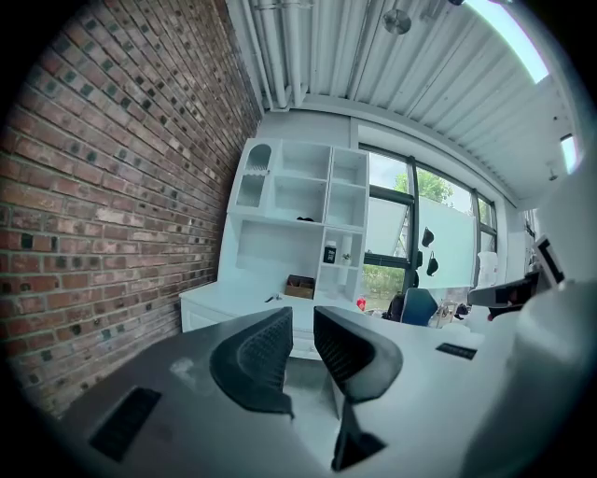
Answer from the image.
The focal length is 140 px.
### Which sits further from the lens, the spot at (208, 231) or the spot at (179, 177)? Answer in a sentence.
The spot at (208, 231), it's more distant.

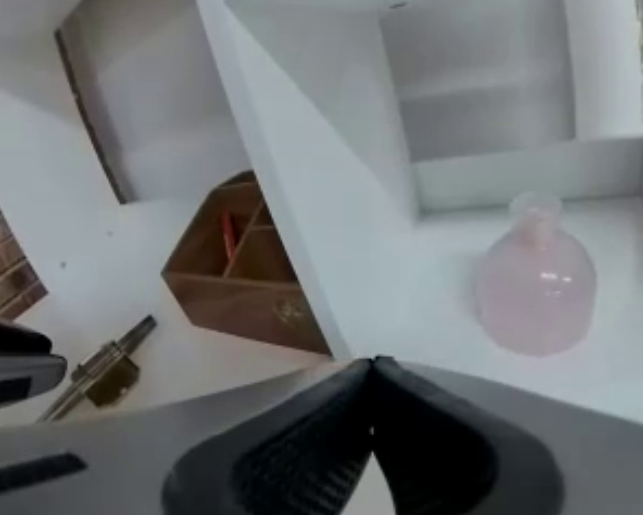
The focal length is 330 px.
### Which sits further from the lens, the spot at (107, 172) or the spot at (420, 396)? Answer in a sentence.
The spot at (107, 172), it's more distant.

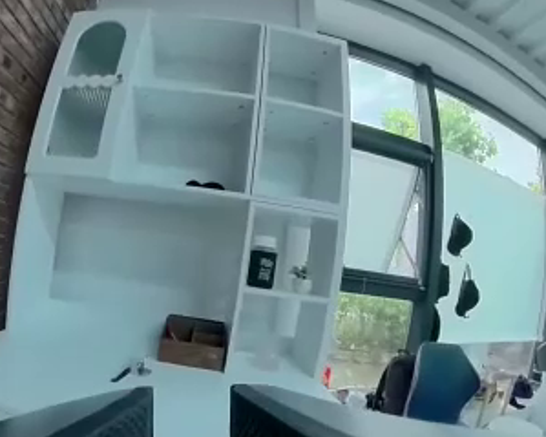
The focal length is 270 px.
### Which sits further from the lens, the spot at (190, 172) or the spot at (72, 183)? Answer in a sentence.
The spot at (190, 172), it's more distant.

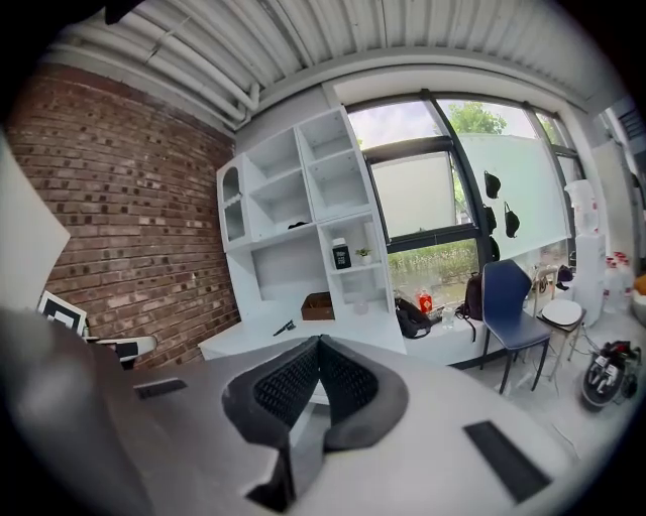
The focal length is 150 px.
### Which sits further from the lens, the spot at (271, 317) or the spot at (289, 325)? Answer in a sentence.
The spot at (271, 317), it's more distant.

